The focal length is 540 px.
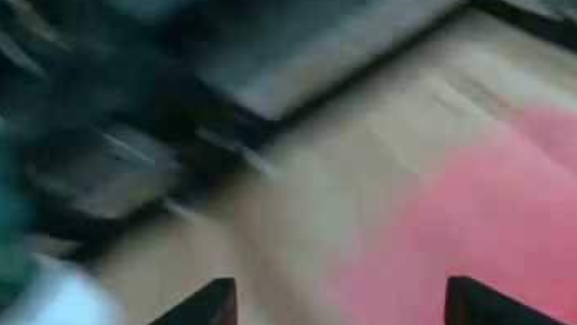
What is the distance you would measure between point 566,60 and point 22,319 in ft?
1.795

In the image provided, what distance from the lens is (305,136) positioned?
0.586 m

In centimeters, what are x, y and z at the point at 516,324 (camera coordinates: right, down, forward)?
(3.5, 2.5, 7.9)

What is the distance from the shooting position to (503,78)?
19.32 inches

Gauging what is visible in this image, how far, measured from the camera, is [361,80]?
0.614 meters

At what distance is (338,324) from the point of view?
379mm

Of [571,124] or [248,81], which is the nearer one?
[571,124]

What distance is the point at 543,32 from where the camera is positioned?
507mm

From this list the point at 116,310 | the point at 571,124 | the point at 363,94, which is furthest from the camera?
the point at 363,94

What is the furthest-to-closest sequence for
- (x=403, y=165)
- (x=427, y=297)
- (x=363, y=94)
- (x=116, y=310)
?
(x=363, y=94) → (x=116, y=310) → (x=403, y=165) → (x=427, y=297)

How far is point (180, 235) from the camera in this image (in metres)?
0.566

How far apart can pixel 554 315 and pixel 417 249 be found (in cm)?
11.0

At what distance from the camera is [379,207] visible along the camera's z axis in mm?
448

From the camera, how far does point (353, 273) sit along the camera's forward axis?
408 mm

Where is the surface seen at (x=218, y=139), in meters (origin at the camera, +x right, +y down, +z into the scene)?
(-0.080, -0.026, 0.617)

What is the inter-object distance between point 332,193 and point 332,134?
0.092m

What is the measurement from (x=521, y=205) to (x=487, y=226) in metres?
0.029

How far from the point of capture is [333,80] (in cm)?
62.4

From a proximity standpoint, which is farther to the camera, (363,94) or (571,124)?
(363,94)

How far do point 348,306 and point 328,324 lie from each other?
20 millimetres

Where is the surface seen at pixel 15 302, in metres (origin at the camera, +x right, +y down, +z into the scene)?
(-0.259, 0.133, 0.496)

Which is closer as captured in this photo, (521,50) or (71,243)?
(521,50)

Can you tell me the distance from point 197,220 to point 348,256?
8.22 inches
